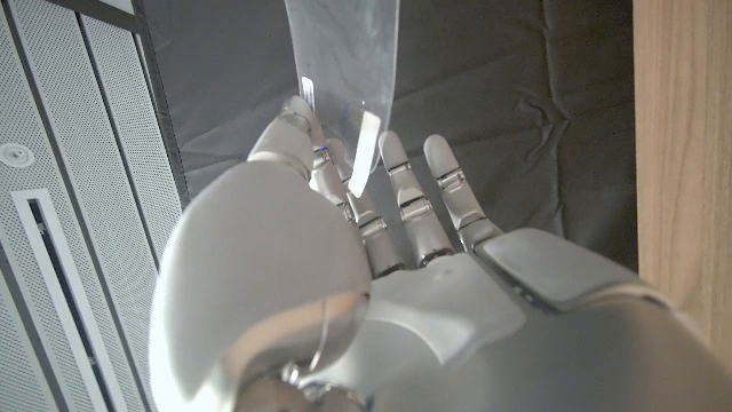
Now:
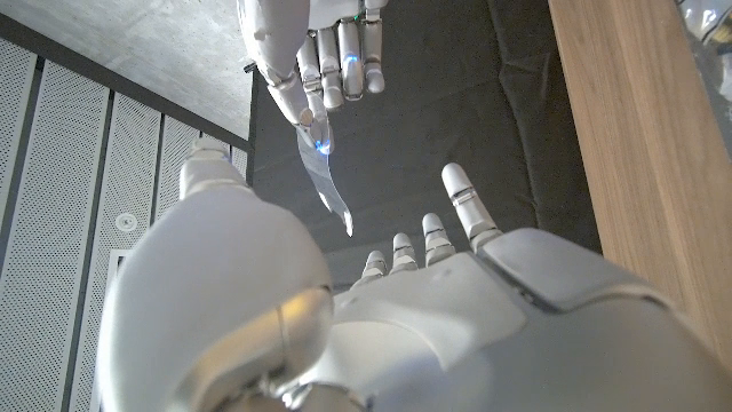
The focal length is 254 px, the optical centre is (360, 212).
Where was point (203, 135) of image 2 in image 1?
[82, 19]
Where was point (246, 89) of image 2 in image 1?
out of view
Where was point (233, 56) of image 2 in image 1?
out of view
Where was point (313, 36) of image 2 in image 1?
out of view
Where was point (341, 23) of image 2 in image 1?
out of view
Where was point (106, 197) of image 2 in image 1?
out of view
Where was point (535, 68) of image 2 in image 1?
out of view
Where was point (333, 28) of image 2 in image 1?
out of view
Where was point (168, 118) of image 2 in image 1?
out of view
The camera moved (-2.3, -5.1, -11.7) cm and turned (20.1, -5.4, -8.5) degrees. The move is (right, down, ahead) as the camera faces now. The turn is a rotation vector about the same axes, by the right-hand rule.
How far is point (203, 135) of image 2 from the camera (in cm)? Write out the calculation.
Match in image 1: (82, 19)
Lens distortion: small, but non-square pixels can throw off triangulation
Depth ≈ 144.2 cm
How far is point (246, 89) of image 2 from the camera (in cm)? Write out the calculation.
Match in image 1: out of view, so can't triangulate
Depth ≈ 125.2 cm
